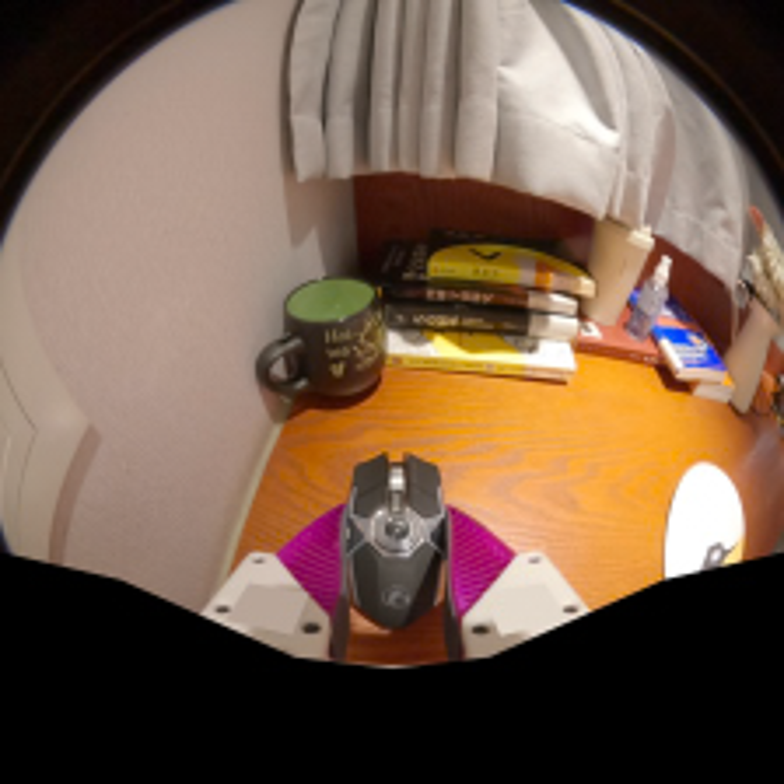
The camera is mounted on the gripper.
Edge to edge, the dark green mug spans 3.4 inches.
